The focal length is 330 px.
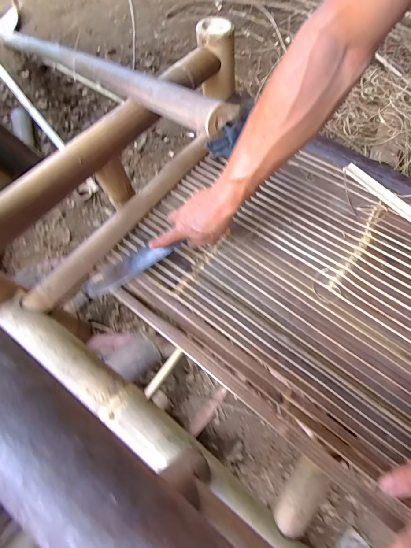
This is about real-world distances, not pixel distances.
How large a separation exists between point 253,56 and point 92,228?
101.5cm

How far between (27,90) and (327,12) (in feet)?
4.428

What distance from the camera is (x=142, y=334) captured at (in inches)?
30.34

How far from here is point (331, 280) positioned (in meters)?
0.543

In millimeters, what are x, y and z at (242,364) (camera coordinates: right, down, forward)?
(62, 132, 516)

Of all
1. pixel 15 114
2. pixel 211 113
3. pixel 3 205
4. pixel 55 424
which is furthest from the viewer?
pixel 15 114

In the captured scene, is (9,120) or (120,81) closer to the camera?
(120,81)

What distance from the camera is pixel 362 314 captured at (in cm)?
51.9

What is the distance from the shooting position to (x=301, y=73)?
281mm

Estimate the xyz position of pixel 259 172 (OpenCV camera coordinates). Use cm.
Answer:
(6.7, -12.5, 37.5)

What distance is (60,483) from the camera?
243 mm

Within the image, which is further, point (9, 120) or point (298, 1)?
point (298, 1)

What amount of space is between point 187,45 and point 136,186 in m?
0.770

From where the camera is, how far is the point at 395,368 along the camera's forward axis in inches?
19.23

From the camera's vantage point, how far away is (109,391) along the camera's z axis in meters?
0.513

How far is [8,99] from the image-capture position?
47.52 inches

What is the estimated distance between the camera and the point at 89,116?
118.6cm

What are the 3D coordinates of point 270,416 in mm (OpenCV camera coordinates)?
(92, 188, 463)

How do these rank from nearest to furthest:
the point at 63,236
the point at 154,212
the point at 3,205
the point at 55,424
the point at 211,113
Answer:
the point at 55,424 → the point at 211,113 → the point at 3,205 → the point at 154,212 → the point at 63,236

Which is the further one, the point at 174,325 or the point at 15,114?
the point at 15,114

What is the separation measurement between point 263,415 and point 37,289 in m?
0.411

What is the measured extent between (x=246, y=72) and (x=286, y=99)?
1184 millimetres

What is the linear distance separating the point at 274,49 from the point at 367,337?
1369 mm
